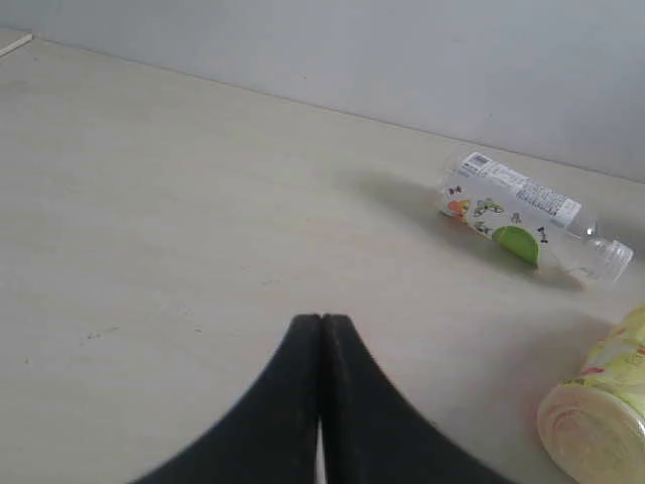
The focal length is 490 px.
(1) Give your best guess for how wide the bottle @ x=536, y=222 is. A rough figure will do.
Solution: 7 centimeters
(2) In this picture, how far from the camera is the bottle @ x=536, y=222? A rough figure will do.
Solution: 45 centimeters
